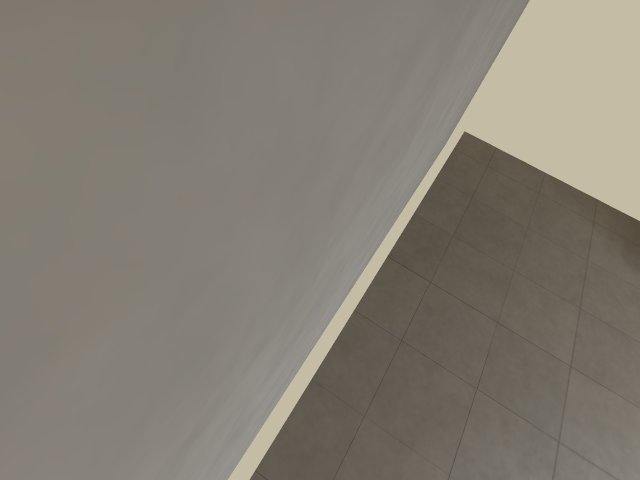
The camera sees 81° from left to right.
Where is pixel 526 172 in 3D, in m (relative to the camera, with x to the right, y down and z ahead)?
(2.281, -0.746, 4.155)

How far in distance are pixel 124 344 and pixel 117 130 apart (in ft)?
0.47

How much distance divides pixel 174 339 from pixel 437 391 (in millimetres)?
2622

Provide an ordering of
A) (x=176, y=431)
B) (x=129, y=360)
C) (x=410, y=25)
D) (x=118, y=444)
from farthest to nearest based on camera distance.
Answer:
(x=176, y=431) → (x=410, y=25) → (x=118, y=444) → (x=129, y=360)

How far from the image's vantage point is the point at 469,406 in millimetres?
2539

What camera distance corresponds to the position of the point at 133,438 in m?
0.33

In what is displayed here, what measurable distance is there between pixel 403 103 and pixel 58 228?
22.15 inches

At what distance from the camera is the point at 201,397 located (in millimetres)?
476

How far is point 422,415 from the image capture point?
2.45 metres

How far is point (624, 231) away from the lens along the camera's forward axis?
3.88 metres

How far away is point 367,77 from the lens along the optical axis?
1.193ft

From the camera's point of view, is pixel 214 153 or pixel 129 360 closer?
pixel 214 153

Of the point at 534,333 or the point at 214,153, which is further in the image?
the point at 534,333

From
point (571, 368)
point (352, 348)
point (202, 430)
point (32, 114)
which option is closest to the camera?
point (32, 114)

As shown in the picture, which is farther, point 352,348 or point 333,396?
point 352,348

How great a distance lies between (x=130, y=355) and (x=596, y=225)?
4.68 m

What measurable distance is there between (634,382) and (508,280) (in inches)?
44.90

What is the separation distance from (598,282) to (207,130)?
4152 mm

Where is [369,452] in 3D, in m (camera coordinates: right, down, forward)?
(0.298, 1.281, 2.266)

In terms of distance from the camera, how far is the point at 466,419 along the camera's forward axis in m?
2.49

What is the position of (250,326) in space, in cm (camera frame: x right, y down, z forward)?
(-9.3, 11.6, 50.3)

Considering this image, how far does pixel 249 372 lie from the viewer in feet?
2.32

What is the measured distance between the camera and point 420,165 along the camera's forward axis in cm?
201.4
